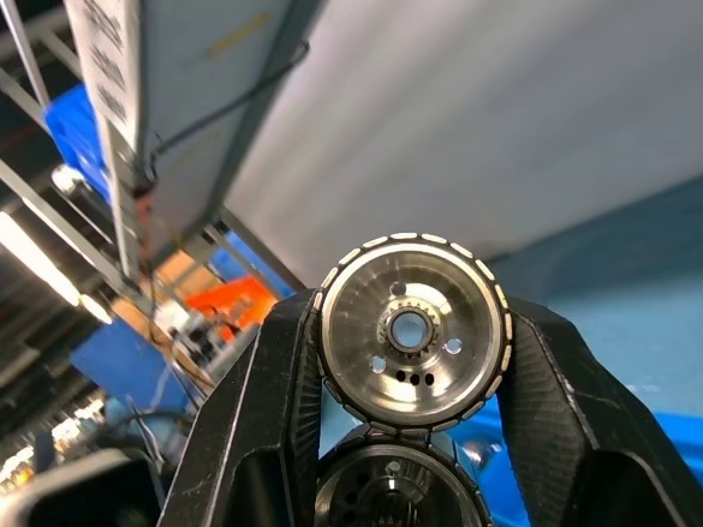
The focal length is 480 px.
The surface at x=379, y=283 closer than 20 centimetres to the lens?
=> yes
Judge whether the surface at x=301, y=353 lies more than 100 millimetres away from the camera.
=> no
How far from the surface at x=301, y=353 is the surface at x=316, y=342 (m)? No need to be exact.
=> ~0.01 metres
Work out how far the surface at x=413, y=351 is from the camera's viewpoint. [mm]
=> ~89 millimetres
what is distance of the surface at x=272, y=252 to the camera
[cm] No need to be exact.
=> ~132 centimetres
